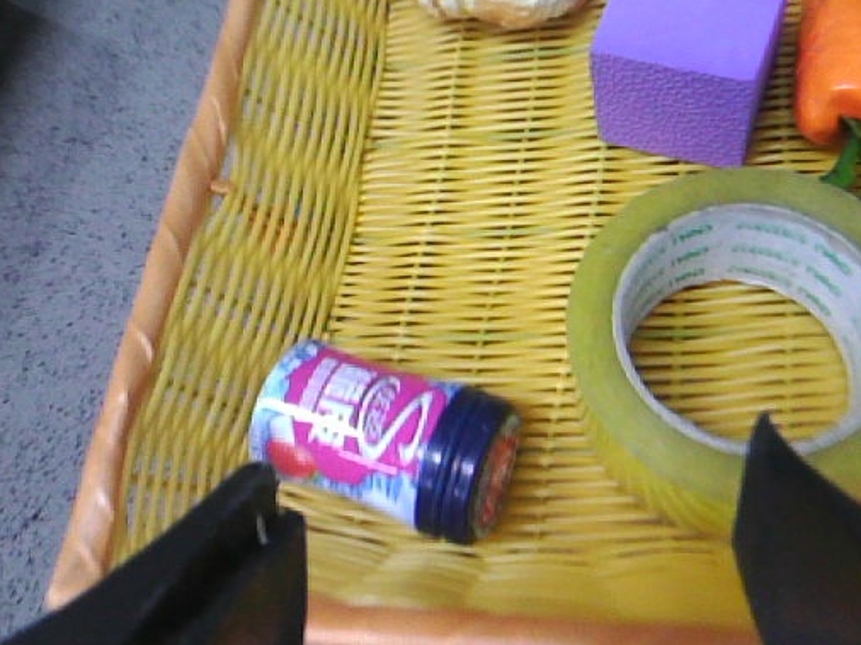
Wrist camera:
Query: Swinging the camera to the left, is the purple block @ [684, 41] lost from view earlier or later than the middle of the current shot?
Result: earlier
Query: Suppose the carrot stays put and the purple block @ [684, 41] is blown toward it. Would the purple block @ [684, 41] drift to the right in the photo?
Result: yes
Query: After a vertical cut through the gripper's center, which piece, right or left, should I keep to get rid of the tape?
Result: left
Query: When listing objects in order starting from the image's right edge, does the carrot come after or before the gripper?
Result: before
